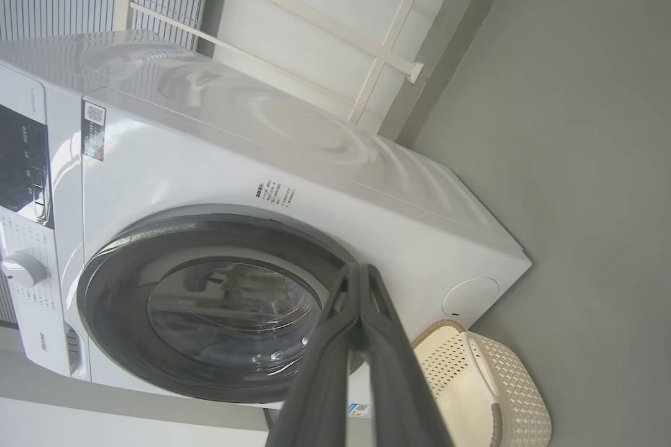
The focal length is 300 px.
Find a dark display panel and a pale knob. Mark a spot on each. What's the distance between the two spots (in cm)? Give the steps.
Dark display panel: at (15, 162), depth ≈ 36.4 cm
Pale knob: at (23, 270), depth ≈ 43.4 cm
Offset across the image ≈ 15.6 cm
Depth offset = 43.4 - 36.4 = 7.0 cm
Straight-line distance = sqrt(offset across the image^2 + depth offset^2) = sqrt(15.6^2 + 7.0^2) = 17.1 cm
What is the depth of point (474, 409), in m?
0.567
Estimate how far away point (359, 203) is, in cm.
43.7
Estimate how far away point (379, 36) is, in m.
1.136
